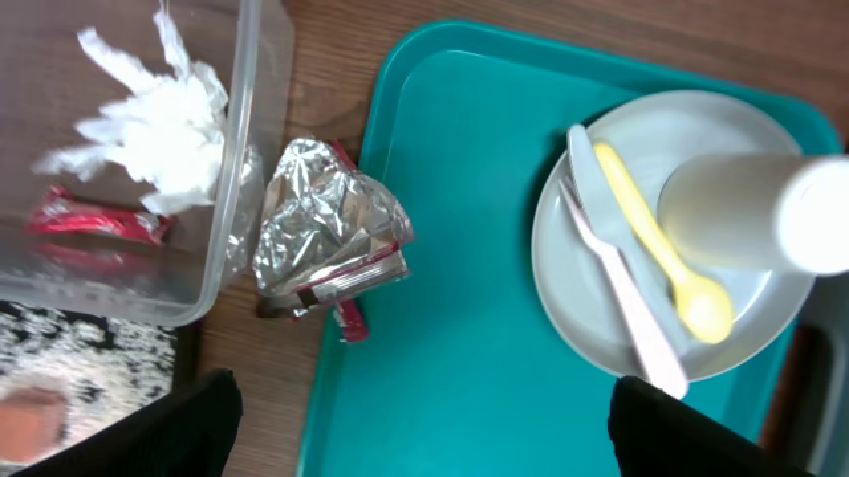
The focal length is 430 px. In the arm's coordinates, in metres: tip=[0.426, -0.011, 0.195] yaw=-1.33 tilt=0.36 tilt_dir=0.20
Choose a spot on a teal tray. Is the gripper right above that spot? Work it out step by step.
Teal tray: at (460, 396)
Spot straight below the gripper: (419, 261)
Offset right in the picture ≈ 0.030 m
Offset up in the picture ≈ -0.097 m
Picture right, in the arm's axes = (cos(yaw), sin(yaw)) = (cos(-1.33), sin(-1.33)) = (0.238, -0.971)
Picture up, in the arm's axes = (-sin(yaw), cos(yaw)) = (0.971, 0.238)
Move = offset right · picture right + offset up · picture up = 0.030 · (0.238, -0.971) + (-0.097) · (0.971, 0.238) = (-0.087, -0.052) m
Goal = tip + move = (0.426, -0.011) + (-0.087, -0.052) = (0.339, -0.063) m
Length of the move = √((-0.087)² + (-0.052)²) = 0.101 m
Lined up (within 0.02 m)? 0.101 ≥ 0.02, so no
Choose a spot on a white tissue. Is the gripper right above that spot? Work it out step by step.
White tissue: at (154, 133)
Spot straight below the gripper: (419, 261)
Offset right in the picture ≈ -0.147 m
Offset up in the picture ≈ 0.076 m
Picture right, in the arm's axes = (cos(yaw), sin(yaw)) = (cos(-1.33), sin(-1.33)) = (0.238, -0.971)
Picture up, in the arm's axes = (-sin(yaw), cos(yaw)) = (0.971, 0.238)
Move = offset right · picture right + offset up · picture up = -0.147 · (0.238, -0.971) + 0.076 · (0.971, 0.238) = (0.039, 0.161) m
Goal = tip + move = (0.426, -0.011) + (0.039, 0.161) = (0.465, 0.150) m
Length of the move = √(0.039² + 0.161²) = 0.166 m
Lined up (within 0.02 m)? 0.166 ≥ 0.02, so no
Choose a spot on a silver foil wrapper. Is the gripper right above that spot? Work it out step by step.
Silver foil wrapper: at (337, 227)
Spot straight below the gripper: (419, 261)
Offset right in the picture ≈ -0.049 m
Offset up in the picture ≈ 0.024 m
Picture right, in the arm's axes = (cos(yaw), sin(yaw)) = (cos(-1.33), sin(-1.33)) = (0.238, -0.971)
Picture up, in the arm's axes = (-sin(yaw), cos(yaw)) = (0.971, 0.238)
Move = offset right · picture right + offset up · picture up = -0.049 · (0.238, -0.971) + 0.024 · (0.971, 0.238) = (0.012, 0.053) m
Goal = tip + move = (0.426, -0.011) + (0.012, 0.053) = (0.438, 0.042) m
Length of the move = √(0.012² + 0.053²) = 0.054 m
Lined up (within 0.02 m)? 0.054 ≥ 0.02, so no
